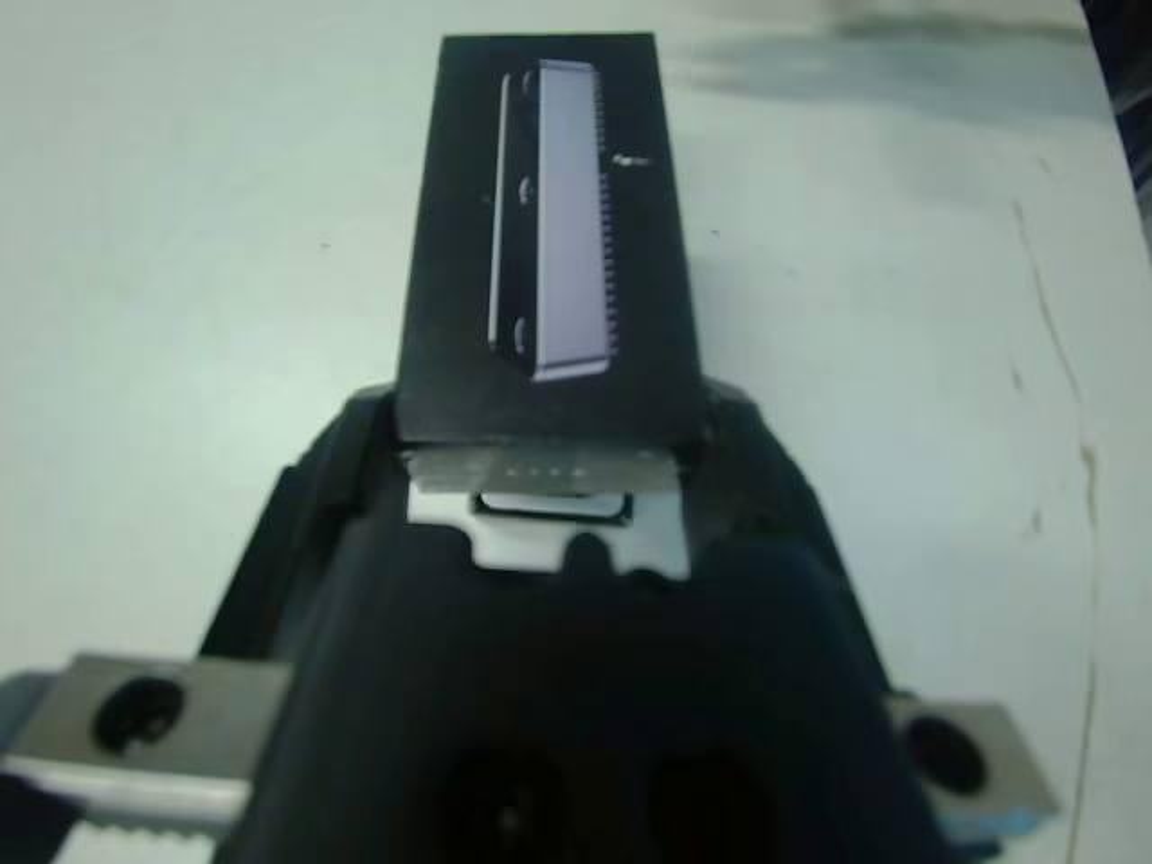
Operator: narrower than 13 cm, the lid?
Robot: Yes.
Operator: Find the depth of the lid. In centimeters, please. A rough figure will do. Number only.
Robot: 11
